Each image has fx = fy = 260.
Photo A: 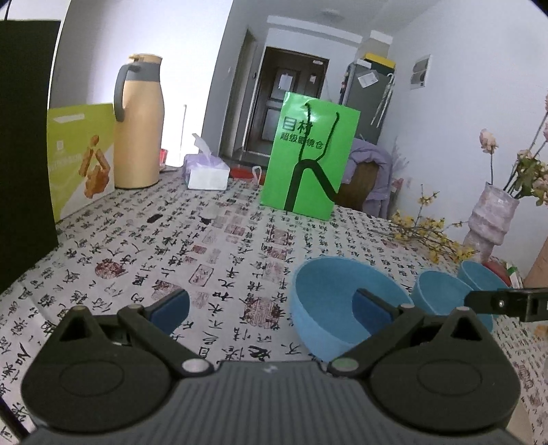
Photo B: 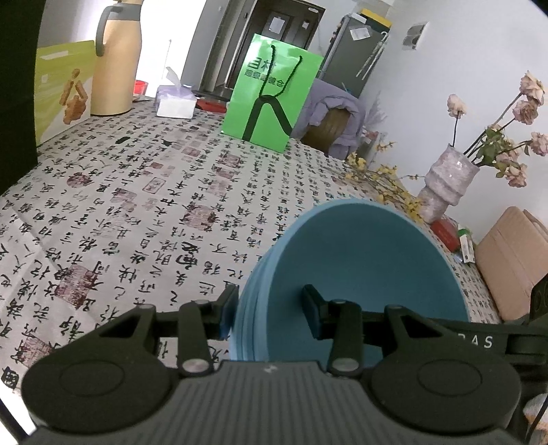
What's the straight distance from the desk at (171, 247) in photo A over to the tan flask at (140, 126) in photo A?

I'd say 31.2 cm.

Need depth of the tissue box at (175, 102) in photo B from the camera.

Depth: 60.2 cm.

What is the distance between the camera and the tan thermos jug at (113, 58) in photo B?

Its depth is about 43.0 cm.

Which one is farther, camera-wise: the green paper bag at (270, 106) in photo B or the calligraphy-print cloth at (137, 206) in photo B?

The green paper bag is more distant.

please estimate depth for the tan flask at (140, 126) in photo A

It's about 49.7 cm away.

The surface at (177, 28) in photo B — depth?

It's 208.2 cm away.

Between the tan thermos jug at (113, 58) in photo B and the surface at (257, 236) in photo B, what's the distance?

They're about 55.8 cm apart.

